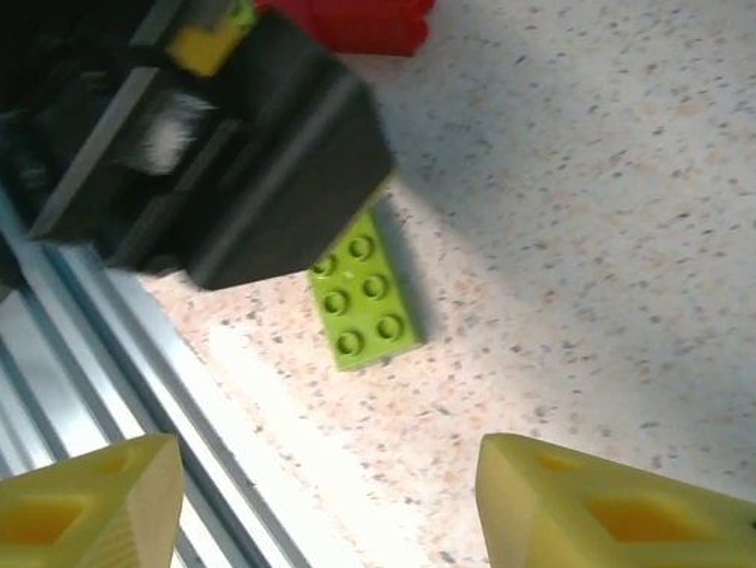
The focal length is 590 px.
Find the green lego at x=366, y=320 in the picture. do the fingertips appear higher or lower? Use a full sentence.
The fingertips are lower in the picture.
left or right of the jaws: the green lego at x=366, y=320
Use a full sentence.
With the gripper as reference, the green lego at x=366, y=320 sits to the right.
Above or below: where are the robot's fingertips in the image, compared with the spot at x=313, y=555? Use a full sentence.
In the image, the robot's fingertips are above the spot at x=313, y=555.
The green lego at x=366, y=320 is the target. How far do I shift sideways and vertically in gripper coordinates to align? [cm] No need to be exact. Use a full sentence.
To line the gripper up with the green lego at x=366, y=320 in its own frame, it should move 2 cm to the right and 5 cm down.
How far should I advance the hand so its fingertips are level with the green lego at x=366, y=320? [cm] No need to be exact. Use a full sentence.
In the pointing direction, the distance still to close between the jaws and the green lego at x=366, y=320 is 12 cm.
